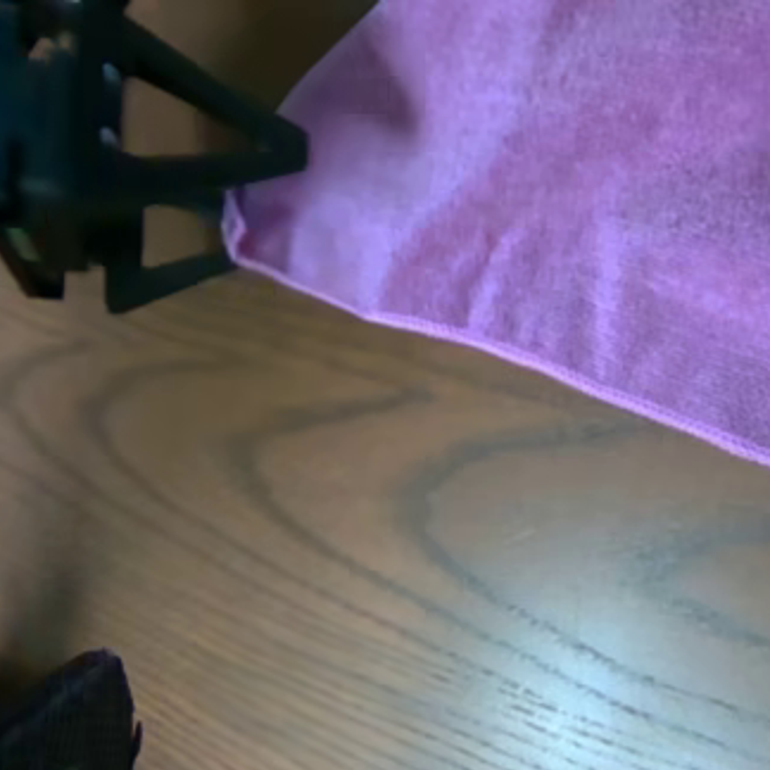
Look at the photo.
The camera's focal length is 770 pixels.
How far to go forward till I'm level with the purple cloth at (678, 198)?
0.185 m from the fingertips.

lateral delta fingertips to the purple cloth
It comes to 0.058 m to the right.

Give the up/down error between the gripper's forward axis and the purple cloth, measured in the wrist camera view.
The purple cloth is 0.034 m up.

